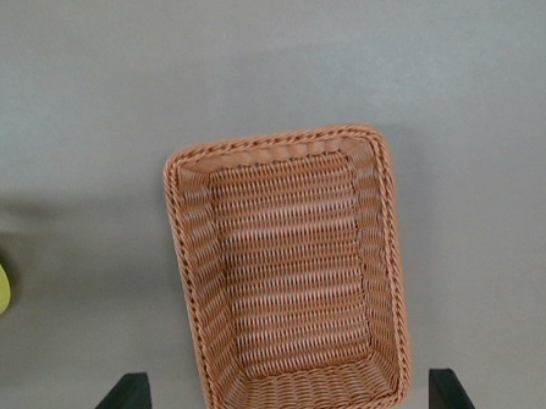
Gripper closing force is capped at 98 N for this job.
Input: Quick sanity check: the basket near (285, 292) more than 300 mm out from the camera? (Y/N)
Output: Y
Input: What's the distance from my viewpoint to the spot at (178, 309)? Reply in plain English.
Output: The depth is 611 mm.
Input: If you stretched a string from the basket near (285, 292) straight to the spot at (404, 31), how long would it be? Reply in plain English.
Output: Somewhere around 343 mm.
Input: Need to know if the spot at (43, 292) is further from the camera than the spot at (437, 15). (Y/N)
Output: Y
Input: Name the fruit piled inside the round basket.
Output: The basket is actually rectangular, and it has no fruit in it.
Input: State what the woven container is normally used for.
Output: Holding or storing small items
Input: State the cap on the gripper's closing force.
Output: The gripper's closing force is capped at 98 N.
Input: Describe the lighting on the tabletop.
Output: Soft and diffuse, with faint shadows
